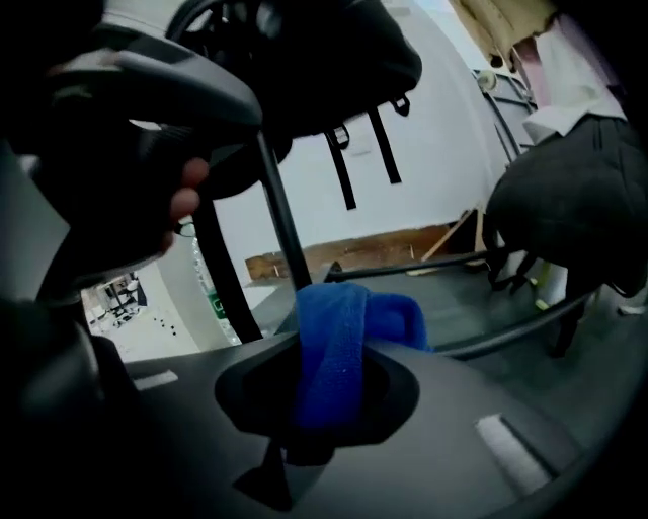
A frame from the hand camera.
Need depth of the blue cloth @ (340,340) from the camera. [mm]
78 mm.
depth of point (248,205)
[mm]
773 mm.
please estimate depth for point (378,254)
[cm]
63.7 cm.
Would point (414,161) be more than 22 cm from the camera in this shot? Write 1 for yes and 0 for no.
1
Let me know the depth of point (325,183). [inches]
24.8 in.
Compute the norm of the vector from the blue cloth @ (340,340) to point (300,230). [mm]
681 mm.
